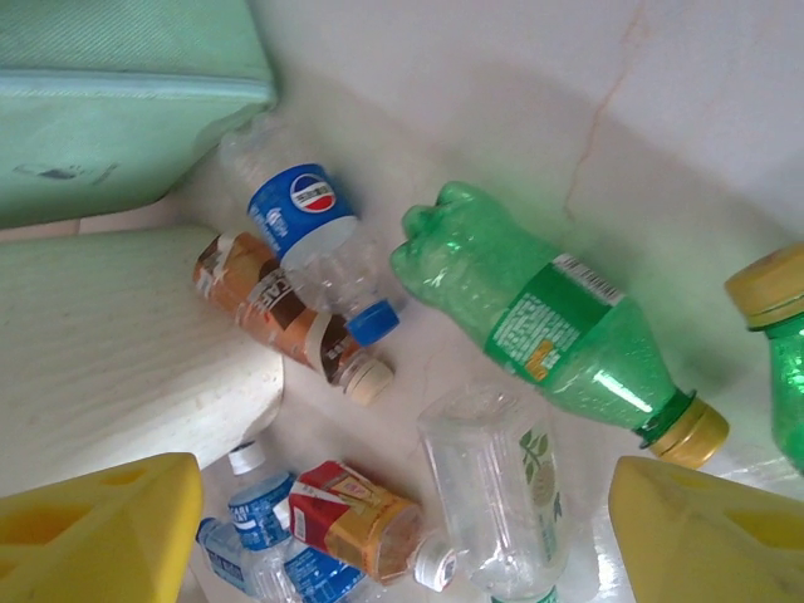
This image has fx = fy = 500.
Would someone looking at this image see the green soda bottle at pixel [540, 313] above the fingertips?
Yes.

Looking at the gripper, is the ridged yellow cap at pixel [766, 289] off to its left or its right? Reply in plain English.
Measured against the claw, the ridged yellow cap at pixel [766, 289] lies right.

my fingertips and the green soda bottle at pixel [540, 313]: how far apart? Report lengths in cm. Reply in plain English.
The green soda bottle at pixel [540, 313] lies roughly 12.2cm from the fingertips.

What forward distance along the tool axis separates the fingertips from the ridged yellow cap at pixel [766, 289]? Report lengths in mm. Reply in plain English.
In the gripper's forward direction, the gap from the tips to the ridged yellow cap at pixel [766, 289] measures 77mm.

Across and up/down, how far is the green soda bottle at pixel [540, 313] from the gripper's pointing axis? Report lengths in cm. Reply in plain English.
The in-plane displacement from the gripper axis to the green soda bottle at pixel [540, 313] amounts to 5.4cm to the right and 2.1cm down.

